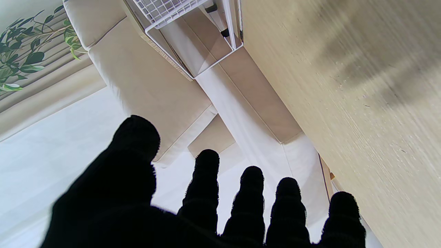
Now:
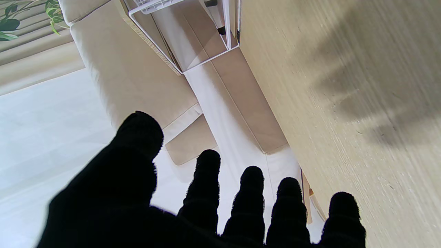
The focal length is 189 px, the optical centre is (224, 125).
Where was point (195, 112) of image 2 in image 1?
[211, 113]
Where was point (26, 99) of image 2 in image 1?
[59, 121]
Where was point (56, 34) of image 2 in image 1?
[77, 60]
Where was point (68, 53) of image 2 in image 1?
[90, 75]
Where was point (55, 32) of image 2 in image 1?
[76, 58]
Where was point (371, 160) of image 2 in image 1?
[382, 129]
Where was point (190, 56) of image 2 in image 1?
[199, 61]
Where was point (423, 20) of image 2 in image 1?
out of view
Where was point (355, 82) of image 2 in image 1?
[355, 60]
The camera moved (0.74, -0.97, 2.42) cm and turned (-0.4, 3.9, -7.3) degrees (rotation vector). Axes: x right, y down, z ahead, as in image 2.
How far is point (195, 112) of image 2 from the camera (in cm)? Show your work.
Match in image 1: (211, 113)
Lens distortion: small
Without the rotation = (211, 113) rotated by (0.4, -3.9, 7.3) degrees = (200, 109)
Parallax in x = 200 − 195 = 5 px, too small to triangulate
Estimated depth ≈ 50.6 cm
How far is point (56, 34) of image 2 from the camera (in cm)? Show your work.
Match in image 1: (77, 60)
Lens distortion: small
Without the rotation = (77, 60) rotated by (0.4, -3.9, 7.3) degrees = (65, 35)
Parallax in x = 65 − 56 = 9 px, too small to triangulate
Estimated depth ≈ 51.2 cm
